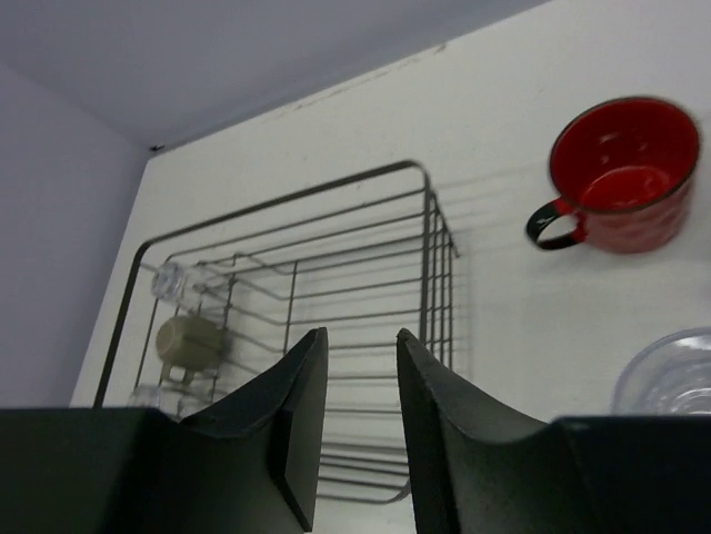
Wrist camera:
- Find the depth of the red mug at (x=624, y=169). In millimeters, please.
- Close to 349 millimeters.
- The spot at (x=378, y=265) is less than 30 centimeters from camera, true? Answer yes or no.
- No.
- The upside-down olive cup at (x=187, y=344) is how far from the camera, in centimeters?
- It's roughly 50.6 centimeters from the lens.
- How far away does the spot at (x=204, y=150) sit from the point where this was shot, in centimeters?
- It's about 77.7 centimeters away.
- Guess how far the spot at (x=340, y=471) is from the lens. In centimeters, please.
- Around 41.5 centimeters.
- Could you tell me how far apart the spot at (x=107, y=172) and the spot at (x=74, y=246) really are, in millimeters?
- About 164 millimeters, straight-line.
